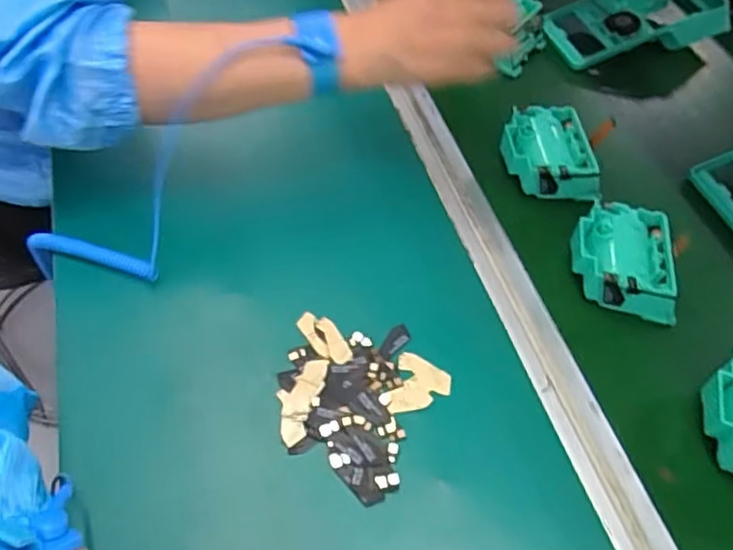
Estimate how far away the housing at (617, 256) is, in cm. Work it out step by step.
Opposite edges: (625, 204), (625, 315)
Physical span ≈ 8.2 cm
Apparent span = 315 − 204 = 111 px
Focal length ≈ 630 px
Distance from the camera = focal length × physical span ÷ apparent span = 630 × 8.2 ÷ 111 = 46.5 cm
